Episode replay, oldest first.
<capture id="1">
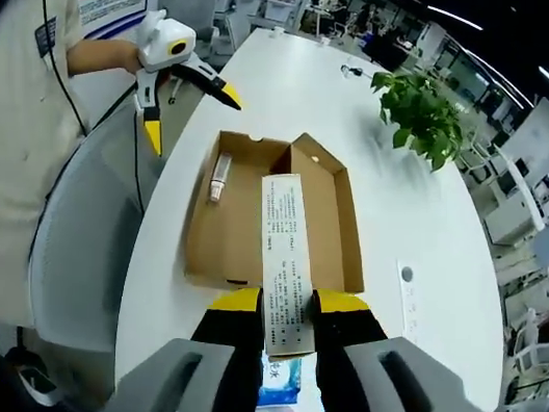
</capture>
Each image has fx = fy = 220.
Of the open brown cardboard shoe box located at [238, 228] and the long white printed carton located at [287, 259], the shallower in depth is the long white printed carton.
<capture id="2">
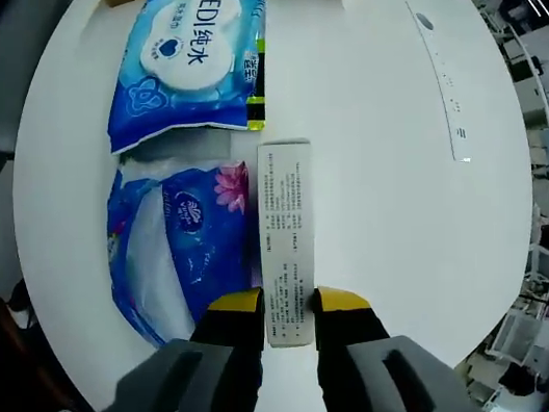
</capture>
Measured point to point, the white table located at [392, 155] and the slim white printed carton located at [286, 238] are 0.151 m apart.
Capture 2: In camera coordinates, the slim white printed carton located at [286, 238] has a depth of 0.112 m.
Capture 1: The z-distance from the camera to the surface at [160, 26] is 0.185 m.
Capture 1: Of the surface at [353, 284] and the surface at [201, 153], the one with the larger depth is the surface at [201, 153].
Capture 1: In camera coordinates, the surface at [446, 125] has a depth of 0.459 m.
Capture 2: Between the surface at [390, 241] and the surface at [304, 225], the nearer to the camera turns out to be the surface at [304, 225].
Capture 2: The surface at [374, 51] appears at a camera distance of 0.185 m.
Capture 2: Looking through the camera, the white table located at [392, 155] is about 0.191 m away.
